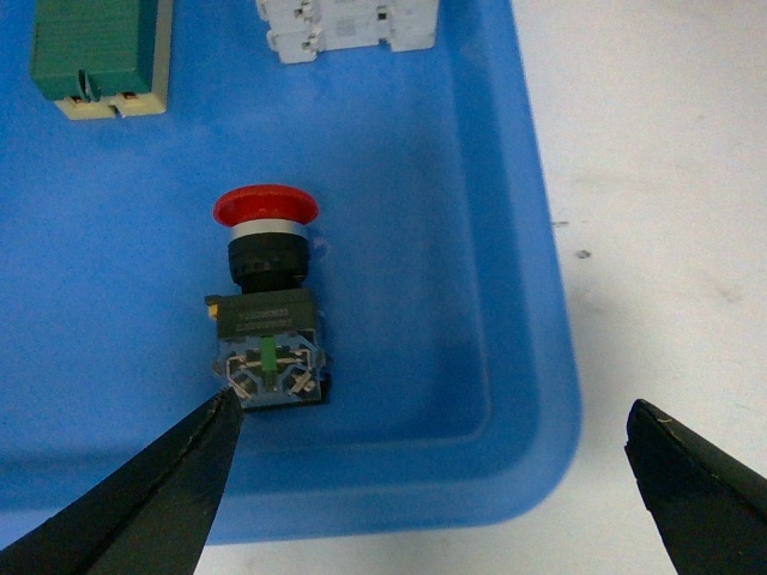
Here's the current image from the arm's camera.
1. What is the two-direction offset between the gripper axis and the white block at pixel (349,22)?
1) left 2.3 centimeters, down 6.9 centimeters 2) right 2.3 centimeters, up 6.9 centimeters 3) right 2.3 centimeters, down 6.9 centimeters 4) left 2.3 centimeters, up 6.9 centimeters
4
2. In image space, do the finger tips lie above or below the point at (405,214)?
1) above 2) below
2
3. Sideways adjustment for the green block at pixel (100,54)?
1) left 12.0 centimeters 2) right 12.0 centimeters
1
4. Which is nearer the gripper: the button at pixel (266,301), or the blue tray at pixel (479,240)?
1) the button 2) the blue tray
1
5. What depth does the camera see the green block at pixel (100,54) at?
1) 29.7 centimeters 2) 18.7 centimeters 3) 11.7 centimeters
2
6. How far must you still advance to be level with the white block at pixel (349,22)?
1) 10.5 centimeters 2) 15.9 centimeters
2
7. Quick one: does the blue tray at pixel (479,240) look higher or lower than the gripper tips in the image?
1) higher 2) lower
1
